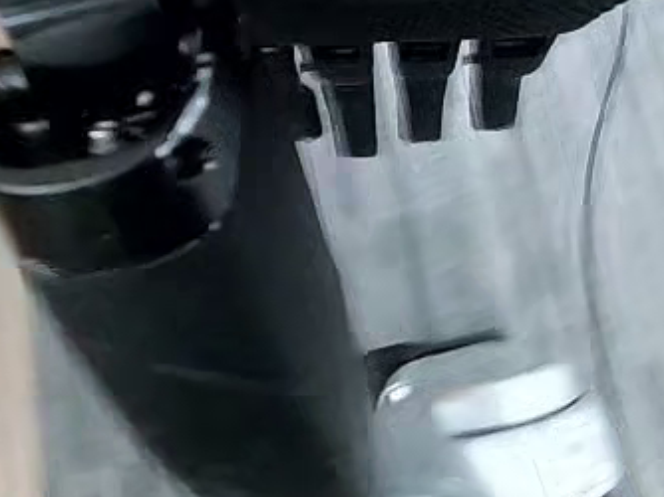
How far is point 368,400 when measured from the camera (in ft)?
0.328

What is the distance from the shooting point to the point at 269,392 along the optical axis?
7.7 cm

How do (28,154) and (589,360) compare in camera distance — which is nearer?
(28,154)

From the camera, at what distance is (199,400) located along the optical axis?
77mm

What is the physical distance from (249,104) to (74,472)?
71.9cm

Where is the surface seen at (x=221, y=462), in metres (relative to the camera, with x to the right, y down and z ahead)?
(-0.015, 0.029, 0.087)

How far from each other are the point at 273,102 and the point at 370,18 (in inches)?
0.53

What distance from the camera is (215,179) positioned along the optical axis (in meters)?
0.058

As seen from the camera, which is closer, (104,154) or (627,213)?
(104,154)

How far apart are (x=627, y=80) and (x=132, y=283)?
61.6 cm

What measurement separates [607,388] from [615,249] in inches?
5.17

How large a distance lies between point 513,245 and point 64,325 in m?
0.559

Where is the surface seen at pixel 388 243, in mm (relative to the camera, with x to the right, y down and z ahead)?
(60, -7, 621)

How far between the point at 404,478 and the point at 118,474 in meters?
0.589

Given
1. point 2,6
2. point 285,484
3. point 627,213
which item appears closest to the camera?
point 2,6

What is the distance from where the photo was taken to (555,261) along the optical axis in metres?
0.577

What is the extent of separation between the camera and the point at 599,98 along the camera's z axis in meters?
0.570

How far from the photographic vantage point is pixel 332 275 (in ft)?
0.259

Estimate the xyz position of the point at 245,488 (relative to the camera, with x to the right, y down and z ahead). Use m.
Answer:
(-0.012, 0.035, 0.093)

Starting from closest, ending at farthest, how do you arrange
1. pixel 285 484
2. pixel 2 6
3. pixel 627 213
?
pixel 2 6, pixel 285 484, pixel 627 213

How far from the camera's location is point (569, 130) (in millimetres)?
577

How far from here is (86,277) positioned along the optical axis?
0.062 m

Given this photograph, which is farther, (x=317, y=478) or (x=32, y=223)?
(x=317, y=478)
